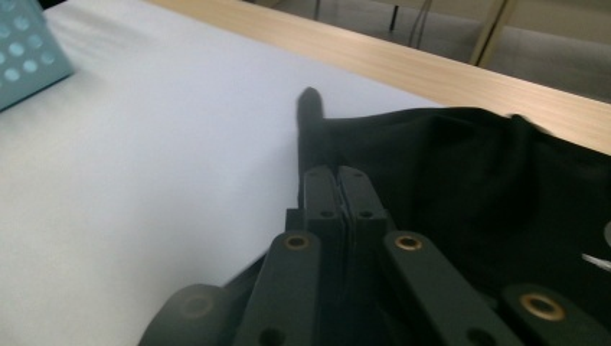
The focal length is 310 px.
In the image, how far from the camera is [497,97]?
0.917 feet

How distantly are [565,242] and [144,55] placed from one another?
372 mm

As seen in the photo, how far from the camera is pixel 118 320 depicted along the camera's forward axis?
0.159 metres

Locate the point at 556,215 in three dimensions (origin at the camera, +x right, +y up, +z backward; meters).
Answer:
(0.148, -0.025, -0.183)

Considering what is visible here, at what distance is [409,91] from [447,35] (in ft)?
4.719

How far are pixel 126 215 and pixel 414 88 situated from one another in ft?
0.845

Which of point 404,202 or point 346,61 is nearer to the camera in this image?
point 404,202

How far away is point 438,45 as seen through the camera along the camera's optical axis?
1.430m

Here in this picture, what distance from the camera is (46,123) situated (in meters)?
0.257

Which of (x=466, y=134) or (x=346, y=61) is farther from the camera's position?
(x=346, y=61)

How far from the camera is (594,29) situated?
100.1 centimetres

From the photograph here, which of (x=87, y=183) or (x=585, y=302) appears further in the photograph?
(x=87, y=183)

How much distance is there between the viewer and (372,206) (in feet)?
0.273

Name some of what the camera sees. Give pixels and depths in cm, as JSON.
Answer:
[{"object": "cloth", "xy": [489, 179], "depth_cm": 19.9}]

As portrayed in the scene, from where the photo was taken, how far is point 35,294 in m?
0.169

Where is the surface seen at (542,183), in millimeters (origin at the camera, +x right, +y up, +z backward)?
(149, -7, -196)

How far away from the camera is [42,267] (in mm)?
179
